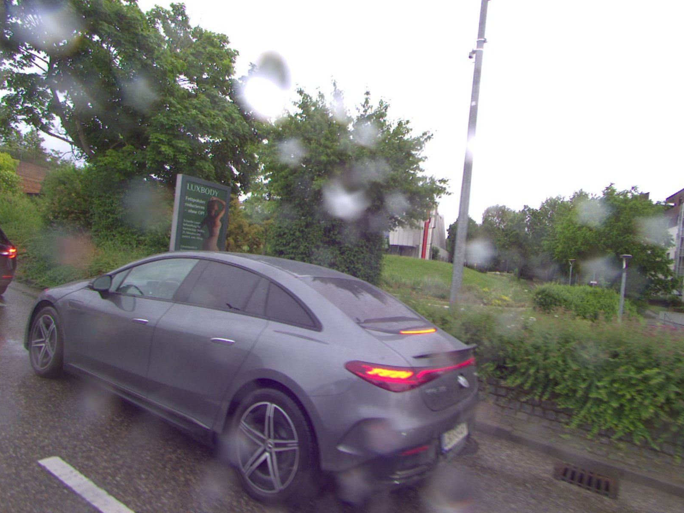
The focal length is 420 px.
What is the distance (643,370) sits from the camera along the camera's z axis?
14.1 ft

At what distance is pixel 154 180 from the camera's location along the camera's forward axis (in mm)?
12691

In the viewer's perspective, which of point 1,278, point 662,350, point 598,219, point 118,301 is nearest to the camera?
point 118,301

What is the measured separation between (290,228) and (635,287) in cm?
4098

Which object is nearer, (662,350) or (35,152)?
(662,350)

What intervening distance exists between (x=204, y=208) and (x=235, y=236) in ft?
6.09

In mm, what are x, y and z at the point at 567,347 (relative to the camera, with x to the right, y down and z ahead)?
(2596, 1013, 4695)

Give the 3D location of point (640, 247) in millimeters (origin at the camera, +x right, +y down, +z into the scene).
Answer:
(26435, -806, 35943)

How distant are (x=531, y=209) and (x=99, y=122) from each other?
7318cm

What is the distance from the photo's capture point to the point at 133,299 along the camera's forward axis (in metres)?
3.66

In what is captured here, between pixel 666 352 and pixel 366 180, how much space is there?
5261 millimetres

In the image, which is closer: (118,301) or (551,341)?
(118,301)

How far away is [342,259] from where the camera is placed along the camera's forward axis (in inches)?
344

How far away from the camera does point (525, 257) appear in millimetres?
77400

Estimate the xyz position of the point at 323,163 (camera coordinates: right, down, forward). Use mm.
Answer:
(-329, -1632, 7751)

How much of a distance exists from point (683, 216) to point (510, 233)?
24.4m

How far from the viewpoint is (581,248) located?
129 ft

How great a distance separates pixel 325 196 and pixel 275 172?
1225 mm

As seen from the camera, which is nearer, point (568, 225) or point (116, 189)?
point (116, 189)

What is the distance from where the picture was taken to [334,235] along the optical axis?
8876 millimetres

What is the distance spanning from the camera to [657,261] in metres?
37.0

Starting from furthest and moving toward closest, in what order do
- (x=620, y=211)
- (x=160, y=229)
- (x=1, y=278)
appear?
(x=620, y=211), (x=160, y=229), (x=1, y=278)

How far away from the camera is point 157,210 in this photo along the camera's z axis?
476 inches
